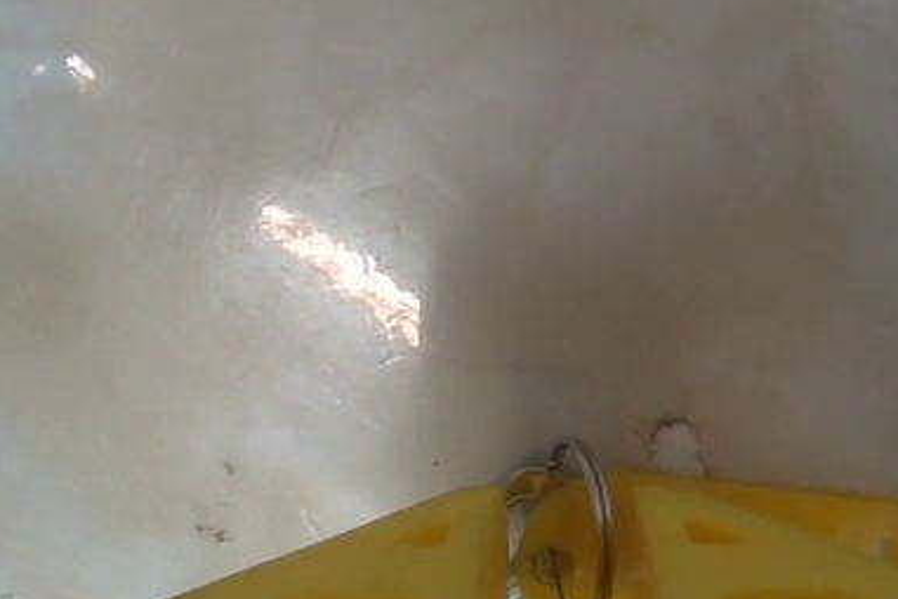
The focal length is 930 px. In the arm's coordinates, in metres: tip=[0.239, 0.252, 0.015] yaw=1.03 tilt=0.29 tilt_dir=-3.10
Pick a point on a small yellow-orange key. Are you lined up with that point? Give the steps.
Small yellow-orange key: pixel (569, 564)
Spot straight below the gripper: (572, 519)
Error right in the picture ≈ 0.000 m
Error up in the picture ≈ -0.006 m
Picture right, in the arm's axes = (cos(yaw), sin(yaw)) = (cos(1.03), sin(1.03)) = (0.515, 0.857)
Picture up, in the arm's axes = (-sin(yaw), cos(yaw)) = (-0.857, 0.515)
Move = error right * picture right + error up * picture up = 0.000 * (0.515, 0.857) + (-0.006) * (-0.857, 0.515) = (0.005, -0.003) m
Target = tip + move = (0.239, 0.252) + (0.005, -0.003) = (0.244, 0.249) m
Distance to move = sqrt(0.005^2 + (-0.003)^2) = 0.006 m
Lined up (within 0.02 m)? 0.006 < 0.02, so yes
